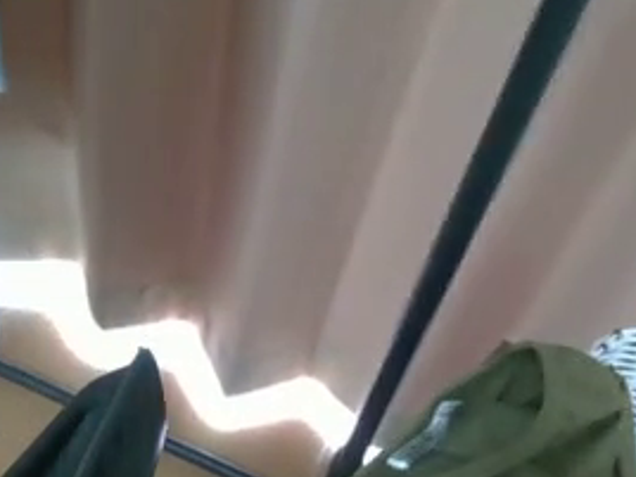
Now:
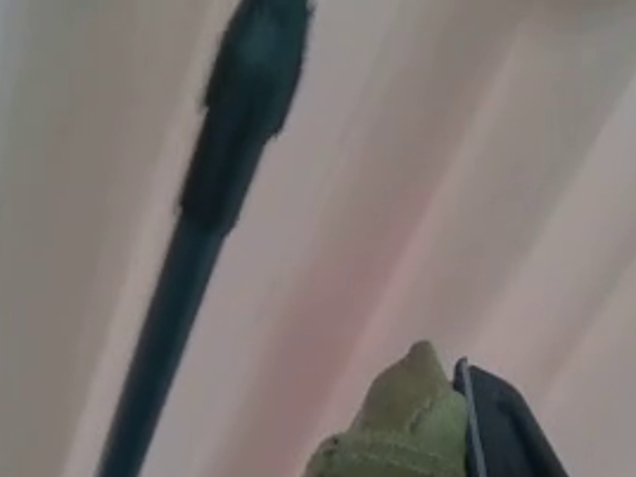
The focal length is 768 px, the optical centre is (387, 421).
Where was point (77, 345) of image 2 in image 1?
[388, 90]
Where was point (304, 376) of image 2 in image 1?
[600, 114]
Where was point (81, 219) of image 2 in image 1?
out of view
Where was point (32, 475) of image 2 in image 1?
[335, 225]
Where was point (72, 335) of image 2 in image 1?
[385, 80]
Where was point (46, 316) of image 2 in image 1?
[364, 62]
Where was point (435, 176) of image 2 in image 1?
out of view
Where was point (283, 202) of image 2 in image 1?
out of view
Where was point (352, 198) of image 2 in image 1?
out of view
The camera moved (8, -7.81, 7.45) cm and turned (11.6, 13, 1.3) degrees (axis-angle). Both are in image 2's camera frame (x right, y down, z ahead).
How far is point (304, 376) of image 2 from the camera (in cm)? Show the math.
In image 1: (600, 114)
Lens distortion: small
With the camera's turn undone = (600, 114) rotated by (-11.6, -13, -1.3) degrees = (409, 288)
Shift in x = 409 - 304 = 105 px
Pixels from centre = 409 - 387 = 22 px
Depth = (focal length · move right - pixels from centre · move ahead) / shift = (768 · 8 - 22 · 7.45) / 105 = (6144 - 163.9) / 105 = 5980.1 / 105 = 57.0 cm
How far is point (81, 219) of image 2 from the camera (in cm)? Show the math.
In image 1: out of view, so can't triangulate
Depth ≈ 48.9 cm
